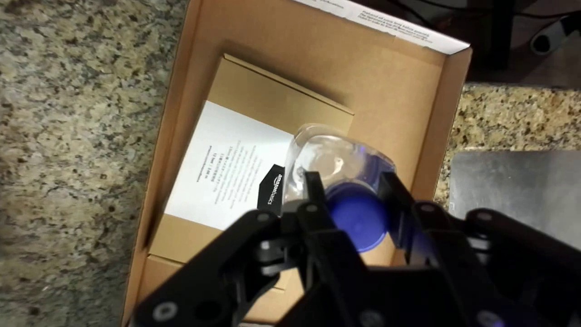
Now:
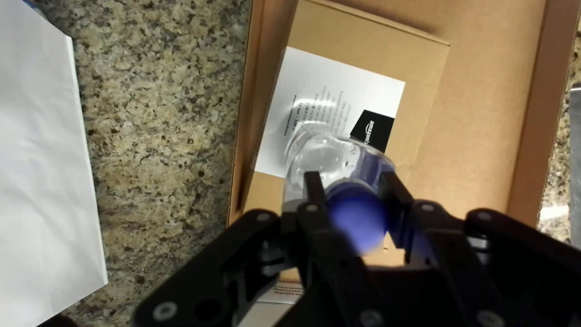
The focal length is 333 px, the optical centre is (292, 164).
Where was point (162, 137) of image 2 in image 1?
[74, 170]
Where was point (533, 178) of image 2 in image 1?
hidden
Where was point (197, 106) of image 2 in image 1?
[114, 143]
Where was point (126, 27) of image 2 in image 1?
[45, 60]
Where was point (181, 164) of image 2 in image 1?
[92, 198]
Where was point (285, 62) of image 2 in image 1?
[203, 114]
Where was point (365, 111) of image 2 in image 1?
[274, 165]
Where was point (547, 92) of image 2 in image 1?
[431, 162]
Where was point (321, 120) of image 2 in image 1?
[233, 170]
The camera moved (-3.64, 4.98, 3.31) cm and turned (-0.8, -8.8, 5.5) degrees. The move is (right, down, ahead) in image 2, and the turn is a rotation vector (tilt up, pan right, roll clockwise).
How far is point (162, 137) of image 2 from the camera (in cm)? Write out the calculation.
In image 1: (74, 170)
Lens distortion: small
With the camera's turn undone = (74, 170) rotated by (0.8, 8.8, -5.5) degrees = (142, 182)
Parallax in y = 182 - 137 = 45 px
Pixels from centre = 182 - 164 = 18 px
Depth = (focal length * move down - pixels from centre * move ahead) / parallax = (333 * 4.98 - 18 * 3.31) / 45 = (1658.34 - 59.58) / 45 = 1598.76 / 45 = 35.5 cm
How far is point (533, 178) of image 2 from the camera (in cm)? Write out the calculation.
In image 1: hidden, so can't triangulate
Estimated depth ≈ 36.7 cm
